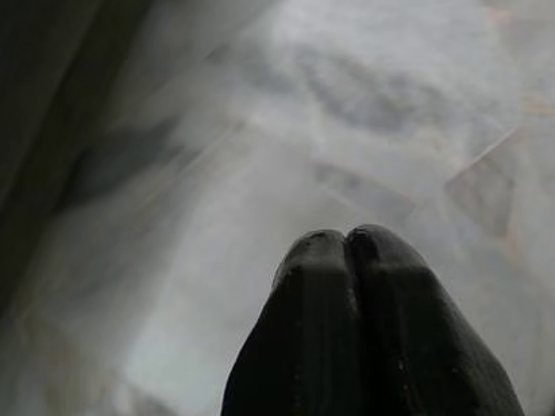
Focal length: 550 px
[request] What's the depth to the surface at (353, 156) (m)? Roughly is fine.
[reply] Approximately 0.71 m.
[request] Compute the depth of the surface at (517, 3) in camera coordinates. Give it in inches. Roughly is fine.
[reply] The depth is 30 in.
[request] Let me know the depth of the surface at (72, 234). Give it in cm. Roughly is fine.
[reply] I'd say 73 cm.
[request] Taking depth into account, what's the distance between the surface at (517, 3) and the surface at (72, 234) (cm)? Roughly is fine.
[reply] I get 68 cm.
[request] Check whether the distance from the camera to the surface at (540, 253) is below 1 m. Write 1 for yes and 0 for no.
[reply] 1
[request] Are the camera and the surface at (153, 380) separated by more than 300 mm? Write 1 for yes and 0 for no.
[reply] 1
